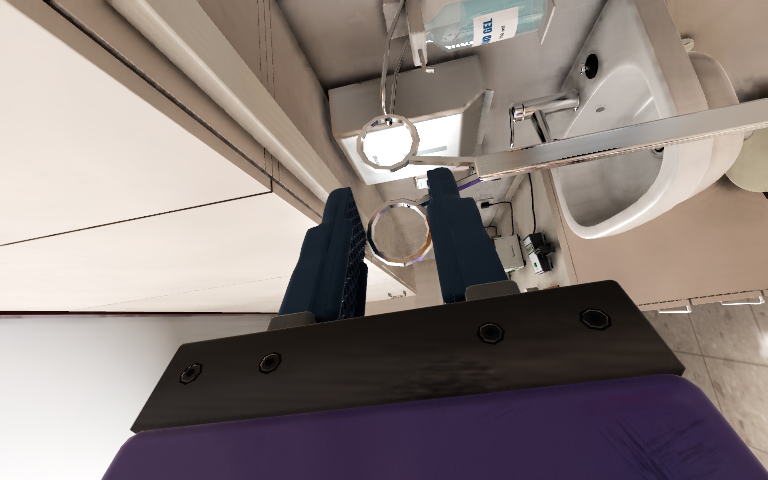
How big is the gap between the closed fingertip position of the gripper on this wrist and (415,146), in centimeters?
3.4

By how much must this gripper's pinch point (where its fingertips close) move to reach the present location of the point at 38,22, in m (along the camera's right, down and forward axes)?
(-0.191, -0.101, 0.024)

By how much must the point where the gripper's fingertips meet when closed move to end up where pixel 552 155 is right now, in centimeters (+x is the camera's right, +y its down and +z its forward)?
(7.2, -2.2, -0.3)

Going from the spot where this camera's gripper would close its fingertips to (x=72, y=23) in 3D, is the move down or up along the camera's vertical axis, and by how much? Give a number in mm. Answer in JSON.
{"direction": "up", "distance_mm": 115}

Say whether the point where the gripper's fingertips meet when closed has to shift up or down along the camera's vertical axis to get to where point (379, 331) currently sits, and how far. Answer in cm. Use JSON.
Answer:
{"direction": "down", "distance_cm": 3.5}

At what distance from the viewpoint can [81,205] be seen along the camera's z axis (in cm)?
38.6

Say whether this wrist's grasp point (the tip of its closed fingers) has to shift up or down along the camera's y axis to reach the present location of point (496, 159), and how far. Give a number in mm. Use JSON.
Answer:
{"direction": "up", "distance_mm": 21}

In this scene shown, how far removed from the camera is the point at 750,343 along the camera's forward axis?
1.474m

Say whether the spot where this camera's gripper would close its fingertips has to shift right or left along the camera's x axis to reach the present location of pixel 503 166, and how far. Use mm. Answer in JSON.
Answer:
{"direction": "right", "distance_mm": 51}

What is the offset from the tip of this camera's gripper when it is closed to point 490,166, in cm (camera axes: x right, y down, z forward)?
(4.5, -1.8, 0.1)

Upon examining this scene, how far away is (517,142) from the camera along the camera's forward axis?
1.123m

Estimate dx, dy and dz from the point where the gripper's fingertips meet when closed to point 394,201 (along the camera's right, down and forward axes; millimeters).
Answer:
(0, -2, 7)

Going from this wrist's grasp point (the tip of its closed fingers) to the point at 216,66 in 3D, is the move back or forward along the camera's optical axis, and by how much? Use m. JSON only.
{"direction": "forward", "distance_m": 0.141}

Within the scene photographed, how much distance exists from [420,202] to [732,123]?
0.134 meters

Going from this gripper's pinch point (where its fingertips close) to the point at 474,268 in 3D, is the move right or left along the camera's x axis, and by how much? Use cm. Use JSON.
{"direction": "right", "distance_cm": 1.9}

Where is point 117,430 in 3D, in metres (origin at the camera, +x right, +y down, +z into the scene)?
(-1.095, 0.782, 1.349)

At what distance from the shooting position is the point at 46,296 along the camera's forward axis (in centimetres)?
86.5

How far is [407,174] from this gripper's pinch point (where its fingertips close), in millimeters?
811
